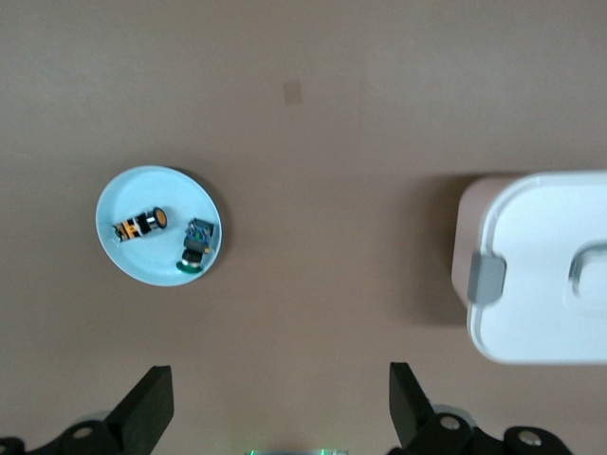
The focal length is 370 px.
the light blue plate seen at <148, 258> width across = 7in
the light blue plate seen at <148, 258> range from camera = 23in
